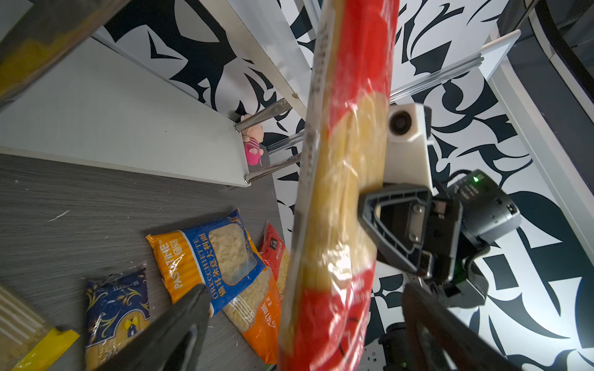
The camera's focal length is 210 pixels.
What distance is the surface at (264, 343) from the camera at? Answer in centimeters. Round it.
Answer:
52
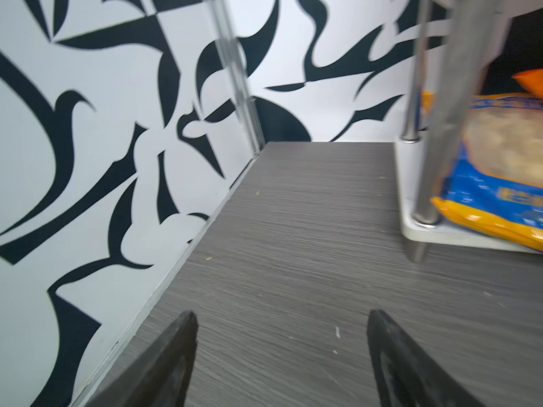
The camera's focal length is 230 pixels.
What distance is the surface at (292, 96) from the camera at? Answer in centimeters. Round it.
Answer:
52
